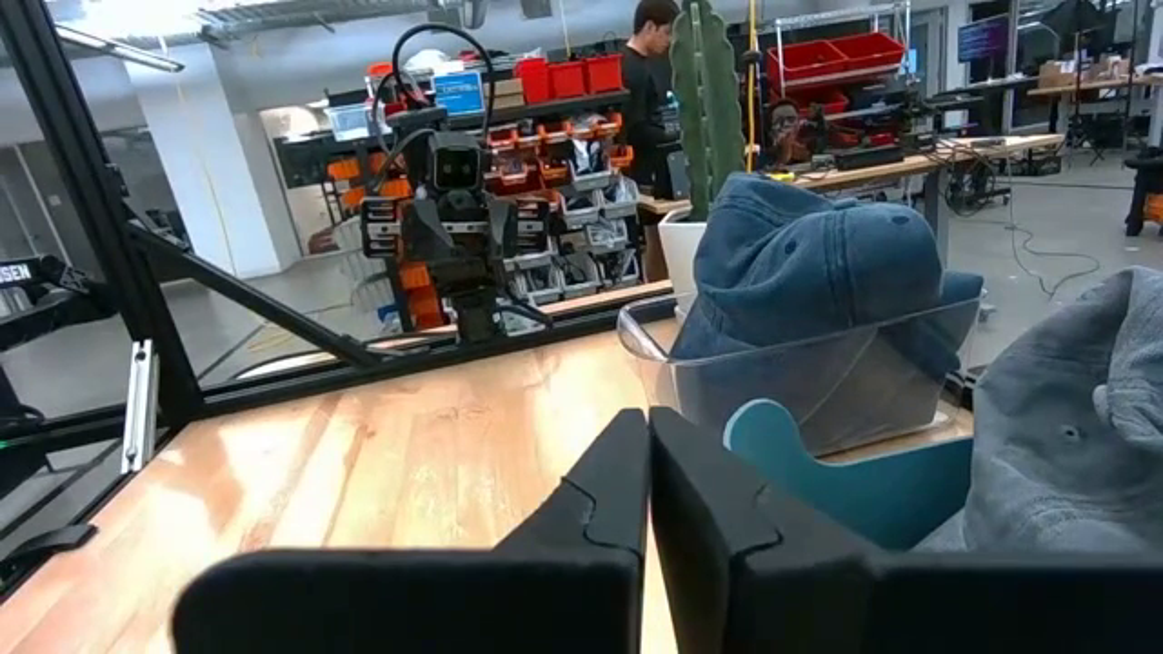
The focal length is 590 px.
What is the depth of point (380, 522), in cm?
43.7
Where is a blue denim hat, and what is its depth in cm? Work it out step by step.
Position in the image: (818, 266)
Opposite edges: (699, 290), (957, 353)
Apparent span = sqrt((957 - 699)^2 + (353 - 290)^2) = 266 px
Actual span: about 18.0 cm
Depth = focal length * actual span / apparent span = 590 * 18.0 / 266 = 39.9 cm
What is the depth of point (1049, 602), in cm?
3.4
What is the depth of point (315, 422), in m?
0.64
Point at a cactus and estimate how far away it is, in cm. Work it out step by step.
Position in the image: (700, 51)
Opposite edges: (680, 111), (738, 103)
Apparent span = sqrt((738 - 680)^2 + (111 - 103)^2) = 59 px
Actual span: about 6.1 cm
Depth = focal length * actual span / apparent span = 590 * 6.1 / 59 = 61.0 cm
